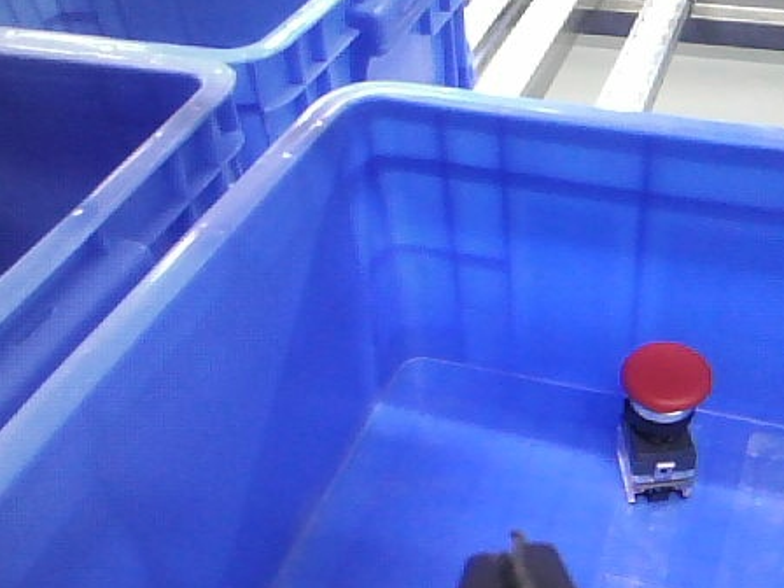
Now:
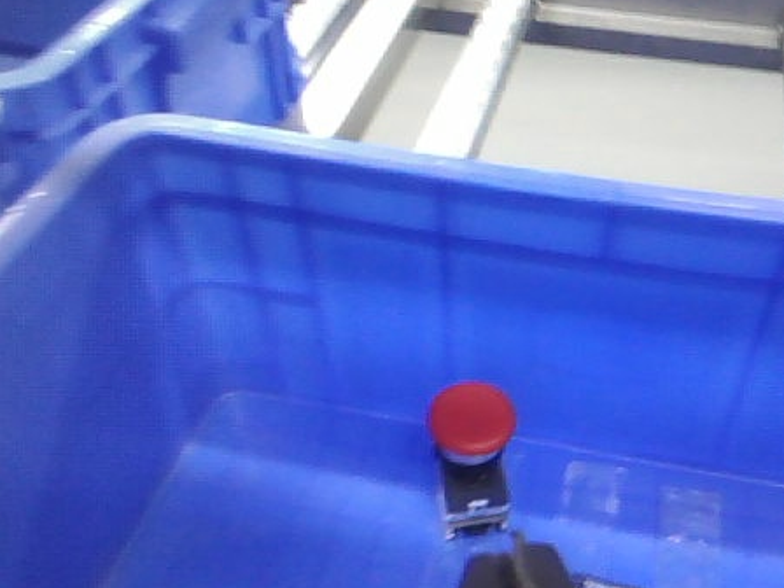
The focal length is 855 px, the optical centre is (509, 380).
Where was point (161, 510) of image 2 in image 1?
[356, 462]
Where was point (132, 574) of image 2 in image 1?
[331, 519]
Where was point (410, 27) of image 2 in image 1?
[568, 28]
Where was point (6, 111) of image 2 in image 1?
[236, 83]
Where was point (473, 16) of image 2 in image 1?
[630, 15]
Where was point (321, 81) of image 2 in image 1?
[489, 75]
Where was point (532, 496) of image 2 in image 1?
[714, 466]
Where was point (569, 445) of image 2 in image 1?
[751, 417]
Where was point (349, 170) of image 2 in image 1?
[556, 130]
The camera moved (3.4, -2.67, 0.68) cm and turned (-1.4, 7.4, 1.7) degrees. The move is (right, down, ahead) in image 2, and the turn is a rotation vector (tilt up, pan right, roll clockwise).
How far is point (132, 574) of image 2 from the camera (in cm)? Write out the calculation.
In image 1: (331, 519)
Lens distortion: small
Without the rotation = (331, 519) rotated by (1.4, -7.4, -1.7) degrees = (217, 509)
Disparity in x = 217 - 132 = 85 px
Pixels from centre = 217 - 509 = -292 px
Depth = (focal length * move right - pixels from centre * move ahead) / disparity = (855 * 3.4 - (-292) * 0.68) / 85 = (2907 - (-198.56)) / 85 = 3105.56 / 85 = 36.5 cm
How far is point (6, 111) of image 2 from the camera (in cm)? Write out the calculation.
In image 1: (236, 83)
Lens distortion: small
Without the rotation = (236, 83) rotated by (1.4, -7.4, -1.7) degrees = (95, 53)
Disparity in x = 95 - 6 = 89 px
Pixels from centre = 95 - 509 = -414 px
Depth = (focal length * move right - pixels from centre * move ahead) / disparity = (855 * 3.4 - (-414) * 0.68) / 89 = (2907 - (-281.52)) / 89 = 3188.52 / 89 = 35.8 cm
